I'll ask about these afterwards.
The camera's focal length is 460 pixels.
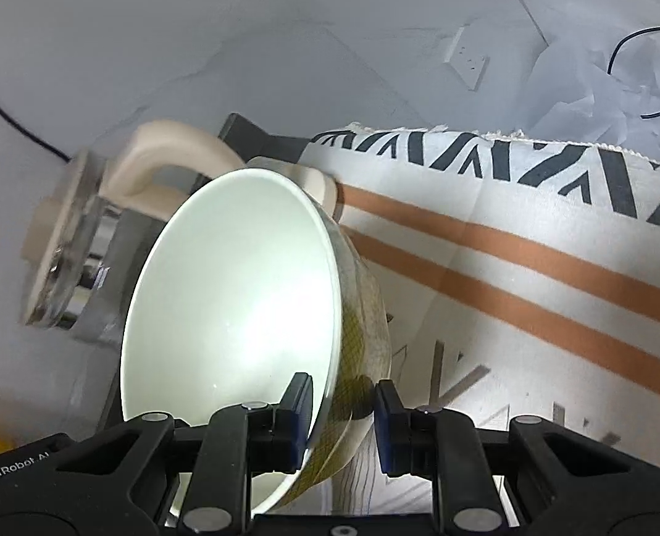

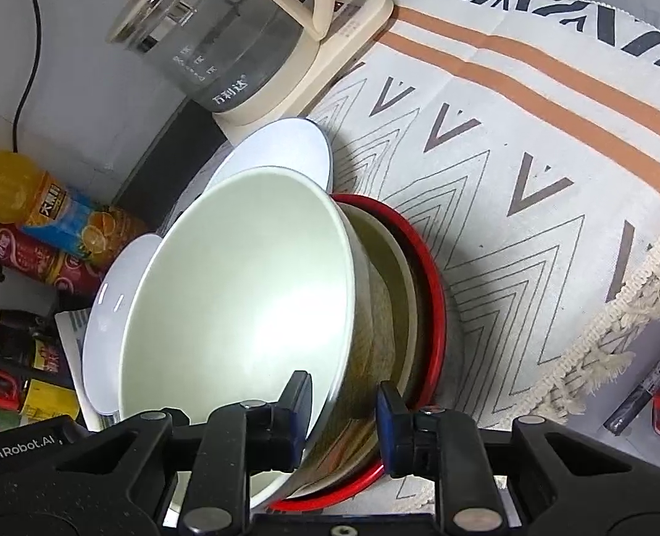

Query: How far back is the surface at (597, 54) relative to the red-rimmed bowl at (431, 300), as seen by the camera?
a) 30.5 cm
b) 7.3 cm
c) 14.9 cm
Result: b)
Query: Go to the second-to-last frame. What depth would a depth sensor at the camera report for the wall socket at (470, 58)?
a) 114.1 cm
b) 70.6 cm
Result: b)
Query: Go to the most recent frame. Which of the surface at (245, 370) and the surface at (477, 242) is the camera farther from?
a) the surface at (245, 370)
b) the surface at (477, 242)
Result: b)
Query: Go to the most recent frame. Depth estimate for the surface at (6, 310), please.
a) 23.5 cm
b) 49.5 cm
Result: b)
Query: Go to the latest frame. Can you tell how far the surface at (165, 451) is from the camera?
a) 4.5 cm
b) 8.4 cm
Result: b)
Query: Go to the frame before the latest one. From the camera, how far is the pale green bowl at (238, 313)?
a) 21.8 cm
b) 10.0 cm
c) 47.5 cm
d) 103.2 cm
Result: a)
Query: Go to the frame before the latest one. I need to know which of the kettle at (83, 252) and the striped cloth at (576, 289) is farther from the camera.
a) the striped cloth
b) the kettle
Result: b)
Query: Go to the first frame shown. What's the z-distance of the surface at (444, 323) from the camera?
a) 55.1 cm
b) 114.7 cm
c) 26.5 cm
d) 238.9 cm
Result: c)
